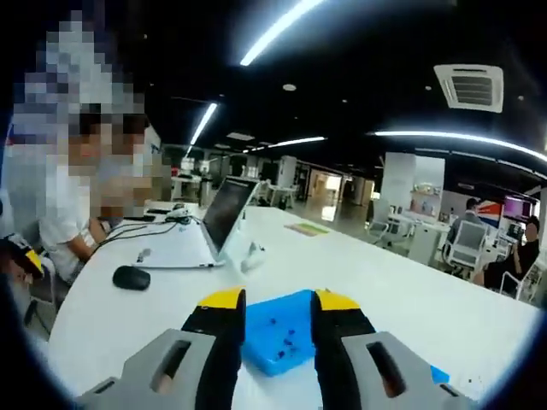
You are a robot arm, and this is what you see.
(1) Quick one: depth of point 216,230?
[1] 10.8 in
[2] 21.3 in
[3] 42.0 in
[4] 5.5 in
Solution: [2]
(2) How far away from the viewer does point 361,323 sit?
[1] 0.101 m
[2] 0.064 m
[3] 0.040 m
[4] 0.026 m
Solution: [2]
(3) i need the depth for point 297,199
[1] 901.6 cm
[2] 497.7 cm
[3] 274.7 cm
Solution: [2]
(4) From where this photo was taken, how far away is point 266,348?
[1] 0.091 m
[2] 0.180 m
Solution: [2]
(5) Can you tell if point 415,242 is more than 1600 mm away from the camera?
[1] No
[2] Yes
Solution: [2]
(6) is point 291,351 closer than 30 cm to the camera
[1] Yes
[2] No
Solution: [1]
